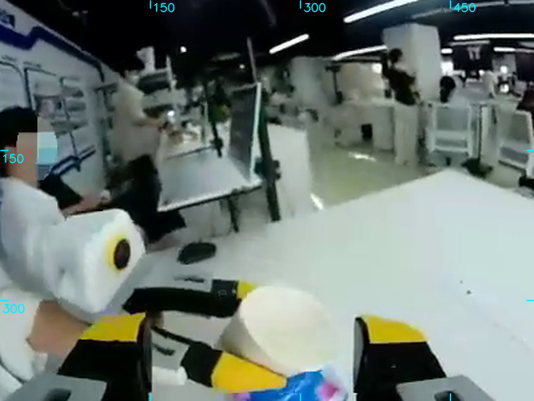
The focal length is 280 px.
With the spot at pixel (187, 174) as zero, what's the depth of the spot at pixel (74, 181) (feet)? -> 7.0 feet.
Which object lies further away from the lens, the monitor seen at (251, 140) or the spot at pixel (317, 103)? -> The spot at pixel (317, 103).
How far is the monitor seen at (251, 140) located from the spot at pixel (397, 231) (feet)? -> 1.4 feet.
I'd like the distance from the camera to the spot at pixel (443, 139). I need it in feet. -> 8.5 feet.
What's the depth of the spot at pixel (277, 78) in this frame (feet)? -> 17.0 feet.
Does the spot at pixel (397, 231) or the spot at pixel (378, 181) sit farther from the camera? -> The spot at pixel (378, 181).
